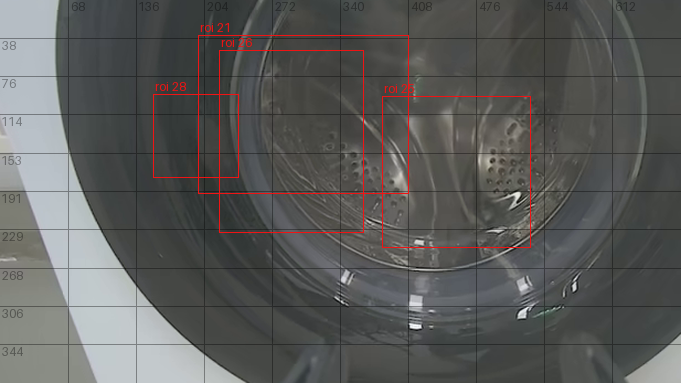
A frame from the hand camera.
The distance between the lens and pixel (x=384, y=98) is 433mm.
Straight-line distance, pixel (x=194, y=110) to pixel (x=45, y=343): 749mm.
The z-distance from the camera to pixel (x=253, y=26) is 385mm.
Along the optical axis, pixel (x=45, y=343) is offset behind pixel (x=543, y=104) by 556mm.
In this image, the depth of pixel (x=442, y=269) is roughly 474mm.
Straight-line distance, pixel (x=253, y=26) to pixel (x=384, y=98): 106mm.
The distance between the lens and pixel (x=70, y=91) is 375mm.
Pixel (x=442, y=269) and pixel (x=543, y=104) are 166mm apart.
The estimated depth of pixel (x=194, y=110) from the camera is 393mm.
